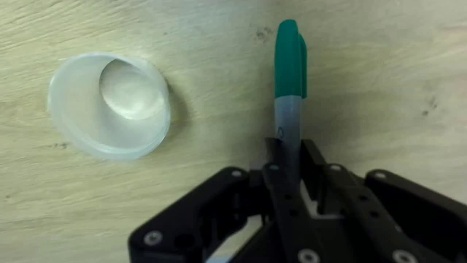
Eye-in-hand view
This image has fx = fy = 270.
Query: Would denying that the translucent cup is to the right of the green cap located at (290, 46) be a mistake?
Result: no
Query: Would a line sliding down from the top of the photo reach the translucent cup before the green cap located at (290, 46)?
Result: no
Query: To push the translucent cup away from the green cap located at (290, 46), which side of the translucent cup does my hand go on, left or right, from the camera's view?
Result: right
